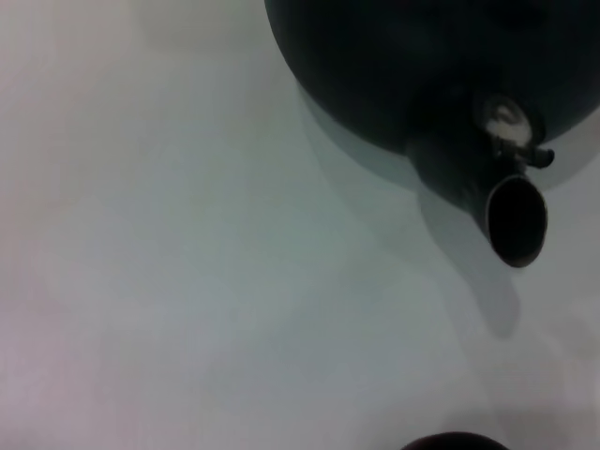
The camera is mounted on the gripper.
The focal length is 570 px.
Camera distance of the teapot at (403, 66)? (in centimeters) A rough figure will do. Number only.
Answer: 14
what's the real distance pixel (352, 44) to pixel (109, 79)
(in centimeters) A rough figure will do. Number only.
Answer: 11
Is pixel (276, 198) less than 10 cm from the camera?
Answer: No
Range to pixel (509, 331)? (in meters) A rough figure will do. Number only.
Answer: 0.20
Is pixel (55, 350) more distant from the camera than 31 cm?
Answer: No
